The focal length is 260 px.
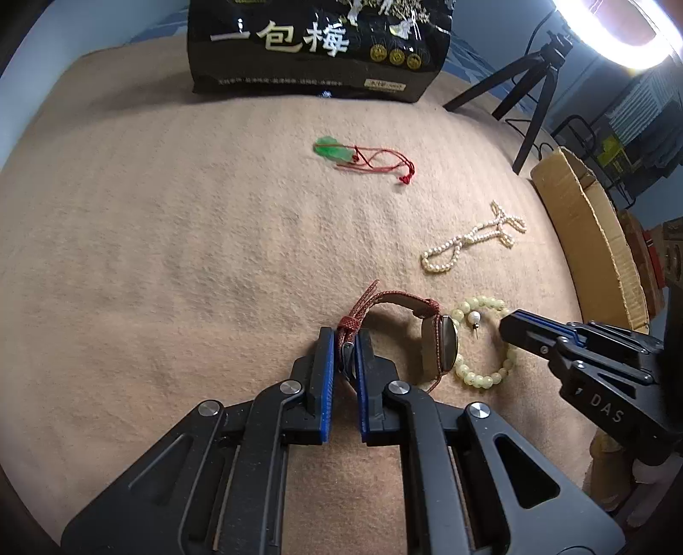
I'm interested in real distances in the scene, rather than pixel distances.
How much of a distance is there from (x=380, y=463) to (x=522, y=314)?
0.407ft

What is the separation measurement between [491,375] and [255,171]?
201 millimetres

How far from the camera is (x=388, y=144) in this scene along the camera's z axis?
19.6cm

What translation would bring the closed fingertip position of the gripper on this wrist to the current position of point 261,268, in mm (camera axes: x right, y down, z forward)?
(-41, -35, 0)

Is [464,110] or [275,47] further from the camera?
[464,110]

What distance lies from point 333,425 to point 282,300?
67 millimetres

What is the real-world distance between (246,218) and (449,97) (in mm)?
325

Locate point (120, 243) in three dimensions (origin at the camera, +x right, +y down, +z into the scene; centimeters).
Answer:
(-12.7, -1.5, 11.0)

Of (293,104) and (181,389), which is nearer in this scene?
(181,389)

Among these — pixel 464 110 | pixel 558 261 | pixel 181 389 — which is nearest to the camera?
pixel 181 389

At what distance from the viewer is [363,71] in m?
0.186

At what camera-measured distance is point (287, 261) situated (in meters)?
0.136

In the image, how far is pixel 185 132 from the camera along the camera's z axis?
14.9 cm

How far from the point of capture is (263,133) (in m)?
0.166

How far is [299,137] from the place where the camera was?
17.3 cm

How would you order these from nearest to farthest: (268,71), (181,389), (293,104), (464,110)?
1. (181,389)
2. (268,71)
3. (293,104)
4. (464,110)

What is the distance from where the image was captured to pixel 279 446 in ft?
0.170

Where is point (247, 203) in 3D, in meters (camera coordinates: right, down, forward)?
(-0.055, -0.039, 0.142)

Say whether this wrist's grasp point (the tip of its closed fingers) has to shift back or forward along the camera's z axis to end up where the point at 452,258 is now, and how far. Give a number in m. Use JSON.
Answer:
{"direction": "forward", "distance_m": 0.036}

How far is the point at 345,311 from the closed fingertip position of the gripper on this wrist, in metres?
0.014

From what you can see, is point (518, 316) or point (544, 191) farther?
point (544, 191)

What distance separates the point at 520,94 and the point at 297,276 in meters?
0.394

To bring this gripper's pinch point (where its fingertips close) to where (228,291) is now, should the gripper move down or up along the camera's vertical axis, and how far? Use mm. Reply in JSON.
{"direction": "up", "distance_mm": 24}

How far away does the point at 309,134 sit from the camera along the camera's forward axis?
0.177m

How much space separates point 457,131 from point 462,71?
0.355m

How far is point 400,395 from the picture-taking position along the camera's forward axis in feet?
0.233

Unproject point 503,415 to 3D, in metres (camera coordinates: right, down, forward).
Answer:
(0.109, 0.099, 0.133)
